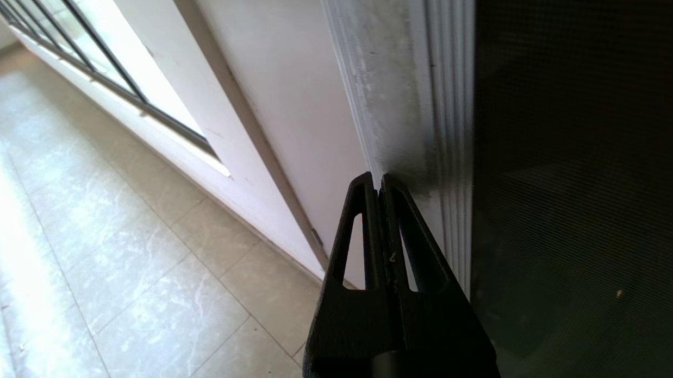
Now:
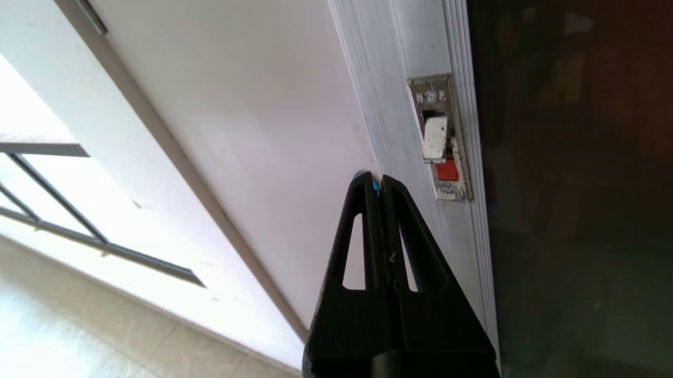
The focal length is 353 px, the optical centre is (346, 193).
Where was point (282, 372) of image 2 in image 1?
[290, 264]
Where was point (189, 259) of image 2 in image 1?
[202, 126]
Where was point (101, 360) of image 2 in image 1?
[136, 213]
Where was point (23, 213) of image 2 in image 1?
[81, 60]
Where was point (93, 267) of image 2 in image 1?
[138, 127]
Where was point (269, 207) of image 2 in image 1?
[270, 65]
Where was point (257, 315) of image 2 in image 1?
[267, 202]
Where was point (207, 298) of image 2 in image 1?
[225, 175]
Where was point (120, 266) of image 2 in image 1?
[157, 129]
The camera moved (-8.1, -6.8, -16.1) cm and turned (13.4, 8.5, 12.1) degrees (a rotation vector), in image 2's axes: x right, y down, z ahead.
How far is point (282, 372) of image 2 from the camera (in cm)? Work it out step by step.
Same point in image 1: (290, 264)
Lens distortion: small
With the camera's turn undone = (290, 264) rotated by (-13.4, -8.5, -12.1) degrees = (255, 377)
Disparity in x = 255 − 282 = -27 px
Pixels from centre = 255 − 346 = -91 px
Depth = (focal length × move right − pixels from centre × move ahead) ÷ disparity = (353 × (-8.1) − (-91) × (-16.1)) ÷ (-27) = (-2859.3 − 1465.1) ÷ (-27) = -4324.4 ÷ (-27) = 160.2 cm
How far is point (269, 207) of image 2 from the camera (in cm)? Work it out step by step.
Same point in image 1: (270, 65)
Lens distortion: small
With the camera's turn undone = (270, 65) rotated by (-13.4, -8.5, -12.1) degrees = (202, 172)
Disparity in x = 202 − 269 = -67 px
Pixels from centre = 202 − 346 = -144 px
Depth = (focal length × move right − pixels from centre × move ahead) ÷ disparity = (353 × (-8.1) − (-144) × (-16.1)) ÷ (-67) = (-2859.3 − 2318.4) ÷ (-67) = -5177.7 ÷ (-67) = 77.3 cm
